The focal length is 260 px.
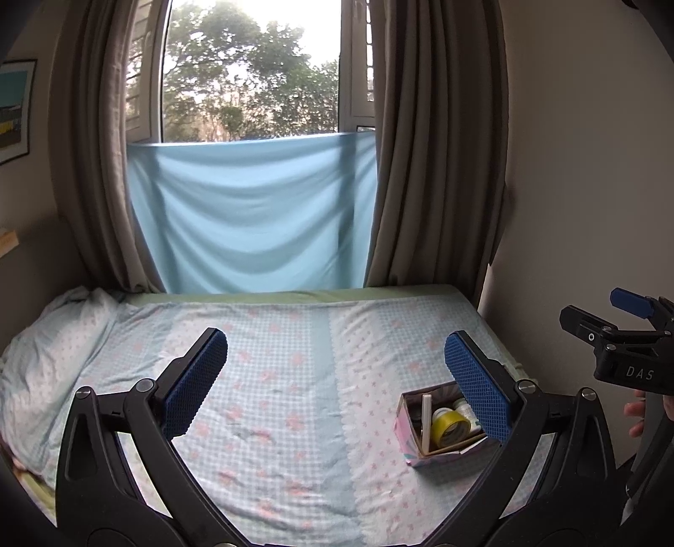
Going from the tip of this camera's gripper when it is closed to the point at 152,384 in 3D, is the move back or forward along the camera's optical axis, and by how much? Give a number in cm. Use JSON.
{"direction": "back", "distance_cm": 6.4}

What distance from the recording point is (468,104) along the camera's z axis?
0.804 m

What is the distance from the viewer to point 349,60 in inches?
34.50

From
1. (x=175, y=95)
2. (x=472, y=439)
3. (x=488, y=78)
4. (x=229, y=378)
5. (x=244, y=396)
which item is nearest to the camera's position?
(x=472, y=439)

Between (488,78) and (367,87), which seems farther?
(367,87)

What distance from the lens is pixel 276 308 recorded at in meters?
0.946

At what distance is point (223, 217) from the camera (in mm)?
1113

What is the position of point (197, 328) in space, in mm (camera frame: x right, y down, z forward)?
(-511, 261, 825)

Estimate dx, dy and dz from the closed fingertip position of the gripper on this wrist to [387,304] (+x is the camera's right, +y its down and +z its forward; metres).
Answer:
(0.195, 0.149, 0.845)

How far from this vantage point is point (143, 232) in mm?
1053

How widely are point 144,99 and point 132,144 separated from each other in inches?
8.91

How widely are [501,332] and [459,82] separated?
107.3cm

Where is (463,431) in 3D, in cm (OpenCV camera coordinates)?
(29.7, 41.1, 45.6)

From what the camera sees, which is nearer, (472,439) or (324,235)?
(472,439)

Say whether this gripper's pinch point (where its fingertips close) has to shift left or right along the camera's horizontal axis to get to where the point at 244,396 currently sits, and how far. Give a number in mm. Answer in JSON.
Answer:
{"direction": "left", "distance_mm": 256}

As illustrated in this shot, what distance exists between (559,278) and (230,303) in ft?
4.030

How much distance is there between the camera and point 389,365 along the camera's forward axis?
72.3 cm

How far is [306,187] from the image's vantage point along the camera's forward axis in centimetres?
110.2

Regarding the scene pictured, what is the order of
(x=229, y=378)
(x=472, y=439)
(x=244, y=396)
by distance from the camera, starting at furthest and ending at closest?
(x=229, y=378) → (x=244, y=396) → (x=472, y=439)

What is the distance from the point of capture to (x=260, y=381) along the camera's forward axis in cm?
66.1

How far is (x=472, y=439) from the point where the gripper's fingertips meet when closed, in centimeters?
52.9

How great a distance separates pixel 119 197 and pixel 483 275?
163.1 centimetres

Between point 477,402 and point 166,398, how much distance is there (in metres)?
0.113

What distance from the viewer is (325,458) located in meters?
0.465

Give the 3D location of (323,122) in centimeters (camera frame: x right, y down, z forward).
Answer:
(-6.0, -58.7, 102.3)

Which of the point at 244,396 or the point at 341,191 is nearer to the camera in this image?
the point at 244,396

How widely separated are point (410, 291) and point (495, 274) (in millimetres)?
415
